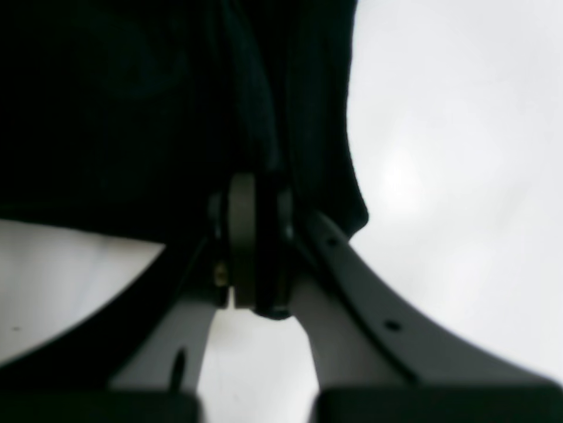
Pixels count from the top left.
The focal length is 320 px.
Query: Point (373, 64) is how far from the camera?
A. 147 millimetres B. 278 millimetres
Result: A.
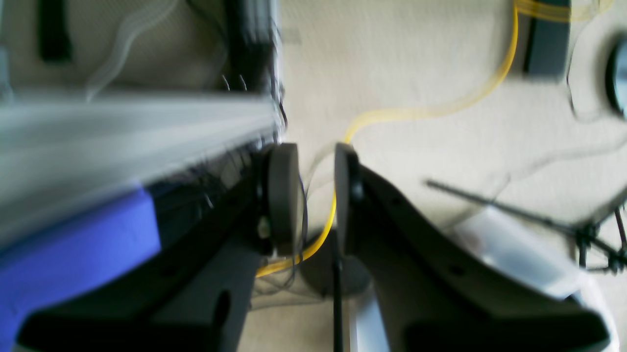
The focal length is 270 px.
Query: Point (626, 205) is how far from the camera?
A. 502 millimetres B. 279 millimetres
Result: A.
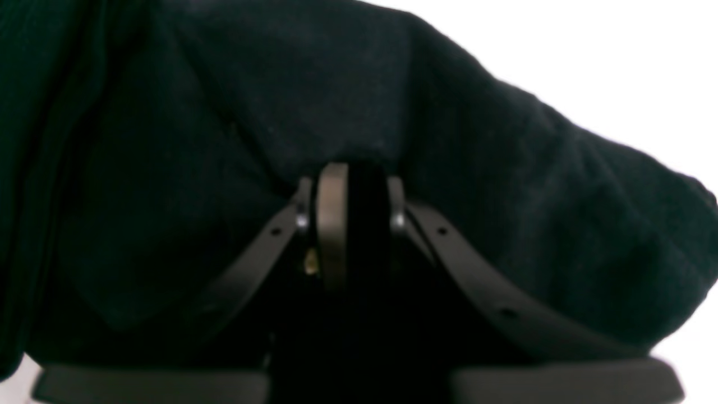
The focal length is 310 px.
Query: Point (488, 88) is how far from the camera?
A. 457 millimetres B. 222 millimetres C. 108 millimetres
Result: C.
